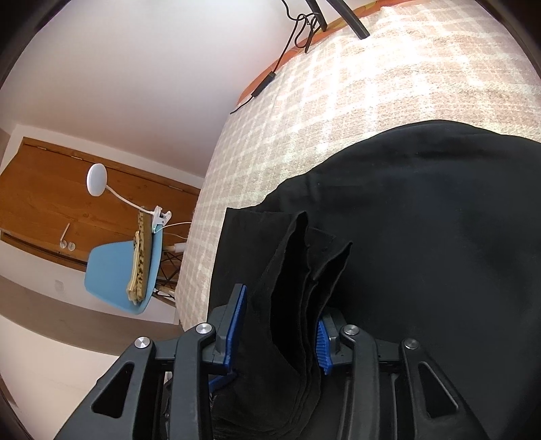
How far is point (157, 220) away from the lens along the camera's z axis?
0.74 m

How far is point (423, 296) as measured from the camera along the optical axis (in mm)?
76

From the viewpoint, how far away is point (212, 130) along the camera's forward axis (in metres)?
0.84

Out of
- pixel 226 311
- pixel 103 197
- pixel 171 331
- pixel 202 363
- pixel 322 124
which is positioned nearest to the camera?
pixel 202 363

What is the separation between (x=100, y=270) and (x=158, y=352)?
3.667ft

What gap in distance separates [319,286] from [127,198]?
1583mm

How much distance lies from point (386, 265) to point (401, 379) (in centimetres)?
5.9

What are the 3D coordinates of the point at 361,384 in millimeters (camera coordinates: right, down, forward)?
(28, 48, 49)

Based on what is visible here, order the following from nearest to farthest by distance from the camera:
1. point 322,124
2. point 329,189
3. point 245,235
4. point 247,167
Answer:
1. point 329,189
2. point 322,124
3. point 245,235
4. point 247,167

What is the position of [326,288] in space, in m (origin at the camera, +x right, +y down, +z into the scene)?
(0.028, 0.028, 0.102)

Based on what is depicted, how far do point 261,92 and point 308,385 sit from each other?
458 mm

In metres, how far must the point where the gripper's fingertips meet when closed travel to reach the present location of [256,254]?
0.07

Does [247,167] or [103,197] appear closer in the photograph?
[247,167]

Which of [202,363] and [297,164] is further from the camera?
[297,164]

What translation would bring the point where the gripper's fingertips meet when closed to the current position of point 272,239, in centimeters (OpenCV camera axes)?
(-0.1, -3.1, 4.7)

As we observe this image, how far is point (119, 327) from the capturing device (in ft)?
3.89

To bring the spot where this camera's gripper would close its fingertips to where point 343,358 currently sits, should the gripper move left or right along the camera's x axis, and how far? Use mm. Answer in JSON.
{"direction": "right", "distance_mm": 26}

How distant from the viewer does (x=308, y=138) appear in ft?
0.63

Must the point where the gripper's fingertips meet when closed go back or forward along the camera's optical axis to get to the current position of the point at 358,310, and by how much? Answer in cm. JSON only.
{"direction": "back", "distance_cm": 2.6}

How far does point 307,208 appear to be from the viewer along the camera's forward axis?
153mm

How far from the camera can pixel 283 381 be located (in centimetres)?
13.2

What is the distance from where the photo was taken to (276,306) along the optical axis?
112 millimetres

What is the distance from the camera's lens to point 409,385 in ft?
0.14

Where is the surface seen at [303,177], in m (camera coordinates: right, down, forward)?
(0.026, -0.047, 0.169)

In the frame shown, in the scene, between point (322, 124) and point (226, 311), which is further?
point (322, 124)

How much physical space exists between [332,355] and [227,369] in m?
0.04

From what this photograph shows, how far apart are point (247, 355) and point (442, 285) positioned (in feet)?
0.55
